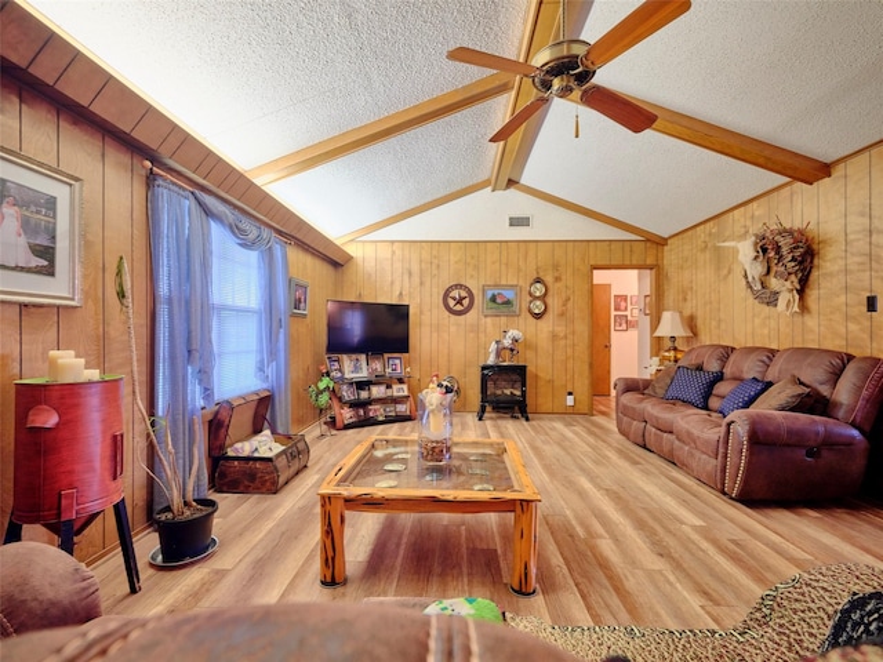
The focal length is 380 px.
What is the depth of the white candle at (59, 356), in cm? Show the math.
Endpoints: (54, 349), (54, 380)
True span ≈ 11.5 cm
Apparent span = 380 - 349 = 31 px
Depth = focal length · true span / apparent span = 380 · 11.5 / 31 = 141.0 cm
